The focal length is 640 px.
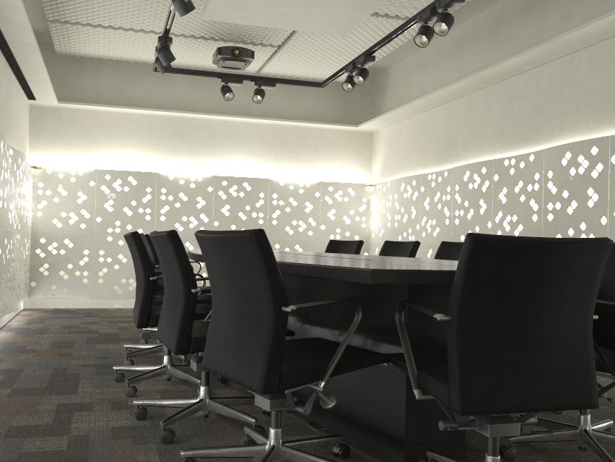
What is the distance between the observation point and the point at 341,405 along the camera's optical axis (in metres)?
2.35

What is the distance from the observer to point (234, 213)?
6802 mm

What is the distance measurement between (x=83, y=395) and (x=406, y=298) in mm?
1652

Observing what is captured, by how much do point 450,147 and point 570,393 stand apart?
4.30 meters

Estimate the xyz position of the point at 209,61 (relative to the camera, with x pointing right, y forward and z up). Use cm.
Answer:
(-96, 629, 167)

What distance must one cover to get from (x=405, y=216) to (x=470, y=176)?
4.54 ft

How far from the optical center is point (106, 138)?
654 centimetres

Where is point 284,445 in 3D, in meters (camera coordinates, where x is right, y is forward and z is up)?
(-0.07, 1.98, -0.66)

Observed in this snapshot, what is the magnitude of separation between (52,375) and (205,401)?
1220mm

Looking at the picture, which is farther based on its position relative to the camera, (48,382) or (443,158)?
(443,158)

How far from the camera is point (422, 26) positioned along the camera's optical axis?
3.75 meters

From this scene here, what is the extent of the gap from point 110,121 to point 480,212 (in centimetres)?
381

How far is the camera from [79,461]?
203 centimetres

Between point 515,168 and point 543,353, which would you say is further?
point 515,168

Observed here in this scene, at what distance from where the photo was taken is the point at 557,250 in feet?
5.20

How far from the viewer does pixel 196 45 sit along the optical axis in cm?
582

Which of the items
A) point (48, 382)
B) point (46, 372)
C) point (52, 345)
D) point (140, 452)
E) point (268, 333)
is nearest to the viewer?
point (268, 333)

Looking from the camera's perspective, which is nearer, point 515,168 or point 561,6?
point 561,6

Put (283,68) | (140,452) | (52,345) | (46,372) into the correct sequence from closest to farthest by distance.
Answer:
(140,452) → (46,372) → (52,345) → (283,68)

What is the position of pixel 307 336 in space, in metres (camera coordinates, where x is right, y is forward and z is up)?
(0.00, 2.59, -0.43)

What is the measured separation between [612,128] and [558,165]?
428 mm

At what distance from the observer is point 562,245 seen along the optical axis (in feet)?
5.19

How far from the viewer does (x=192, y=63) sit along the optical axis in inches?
253
